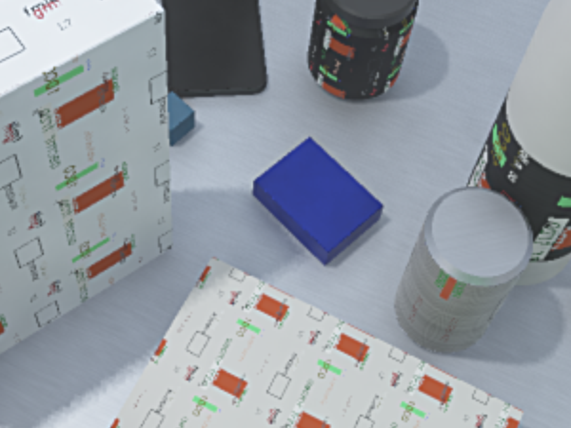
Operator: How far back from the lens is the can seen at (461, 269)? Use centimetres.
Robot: About 65.0 cm
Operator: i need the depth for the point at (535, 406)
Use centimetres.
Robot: About 74.4 cm
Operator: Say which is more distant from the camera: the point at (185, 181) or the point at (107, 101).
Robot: The point at (185, 181)
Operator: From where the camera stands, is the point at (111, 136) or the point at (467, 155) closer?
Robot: The point at (111, 136)
